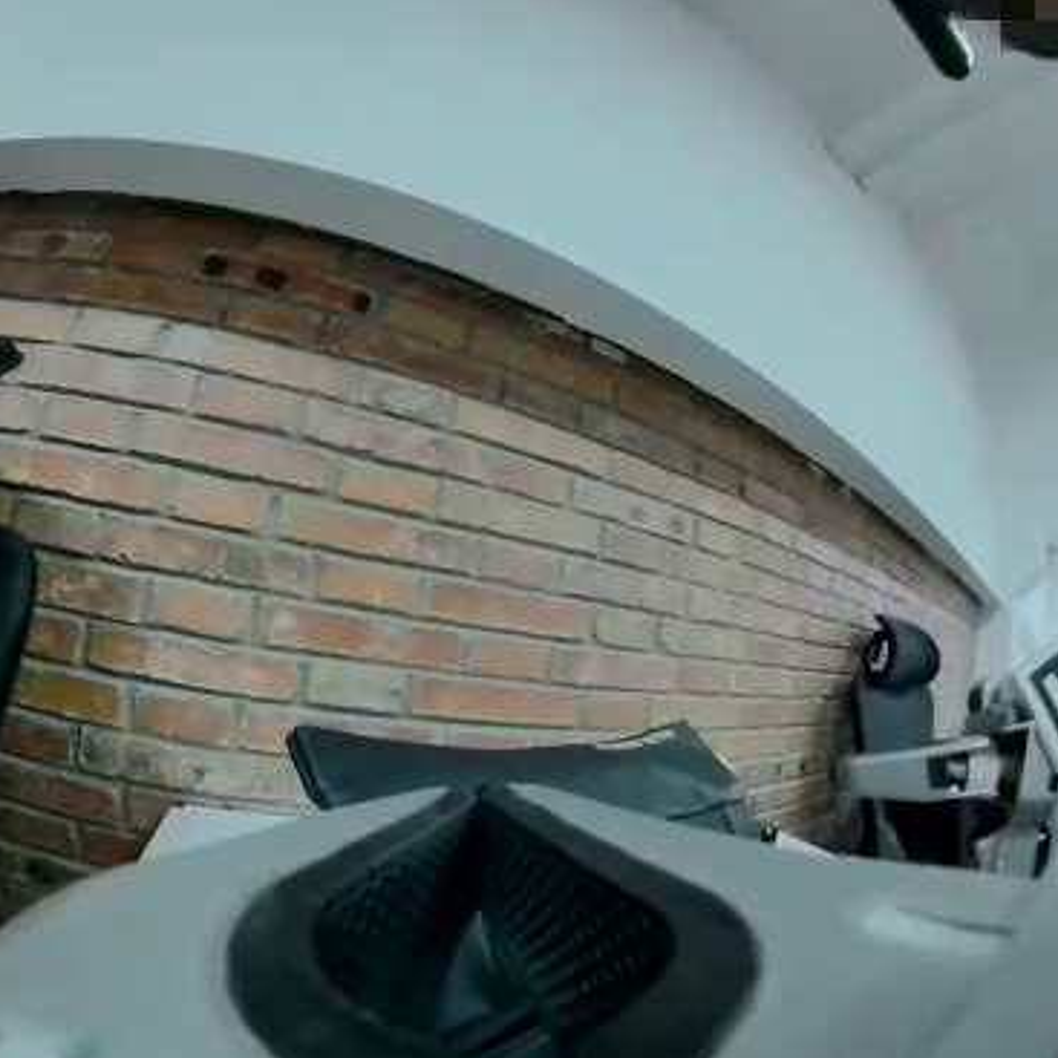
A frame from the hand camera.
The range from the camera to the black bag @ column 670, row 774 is 25.8 centimetres.
